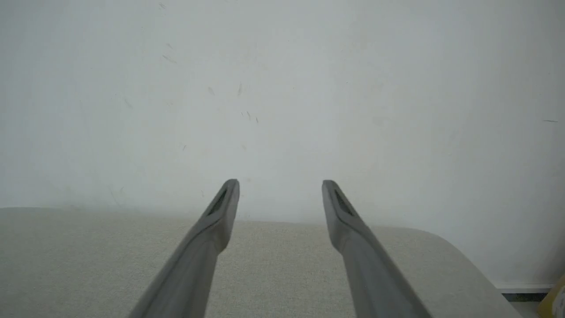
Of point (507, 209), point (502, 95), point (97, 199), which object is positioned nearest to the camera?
point (502, 95)

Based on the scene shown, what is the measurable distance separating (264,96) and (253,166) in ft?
0.552

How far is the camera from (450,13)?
38.0 cm

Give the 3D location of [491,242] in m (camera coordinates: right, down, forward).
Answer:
(0.554, 0.224, 0.553)

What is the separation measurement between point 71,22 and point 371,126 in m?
0.678

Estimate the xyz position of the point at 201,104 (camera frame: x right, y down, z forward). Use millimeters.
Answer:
(-175, -118, 481)

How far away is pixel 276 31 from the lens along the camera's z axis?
412 millimetres

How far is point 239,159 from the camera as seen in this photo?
527mm

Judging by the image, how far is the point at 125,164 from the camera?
21.98 inches

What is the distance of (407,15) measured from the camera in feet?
1.263

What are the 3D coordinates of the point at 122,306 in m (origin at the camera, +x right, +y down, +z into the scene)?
(-0.195, 0.183, 0.258)

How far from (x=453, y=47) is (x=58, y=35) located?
0.815 meters

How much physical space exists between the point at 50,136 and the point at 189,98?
41.5 centimetres

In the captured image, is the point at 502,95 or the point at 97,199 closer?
the point at 502,95

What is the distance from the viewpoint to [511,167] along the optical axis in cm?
47.8

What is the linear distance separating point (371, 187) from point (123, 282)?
50.5 centimetres

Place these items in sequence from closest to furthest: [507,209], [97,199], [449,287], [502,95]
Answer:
[449,287] → [502,95] → [507,209] → [97,199]

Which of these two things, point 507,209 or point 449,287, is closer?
point 449,287

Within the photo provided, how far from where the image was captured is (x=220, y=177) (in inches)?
21.63

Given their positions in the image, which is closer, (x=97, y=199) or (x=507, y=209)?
(x=507, y=209)

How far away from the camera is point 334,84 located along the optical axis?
444mm

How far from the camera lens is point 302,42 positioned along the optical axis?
41.7cm

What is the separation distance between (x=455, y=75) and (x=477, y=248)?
469mm
